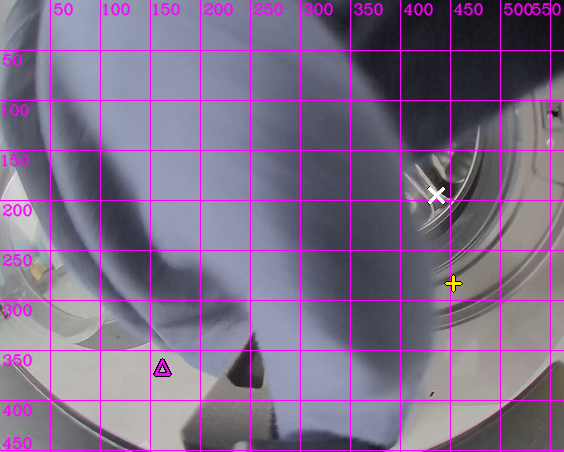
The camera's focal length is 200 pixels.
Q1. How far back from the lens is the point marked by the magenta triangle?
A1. roughly 49.0 cm

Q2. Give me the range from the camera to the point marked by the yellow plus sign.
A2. roughly 15.3 cm

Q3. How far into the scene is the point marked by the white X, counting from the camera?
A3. roughly 35.4 cm

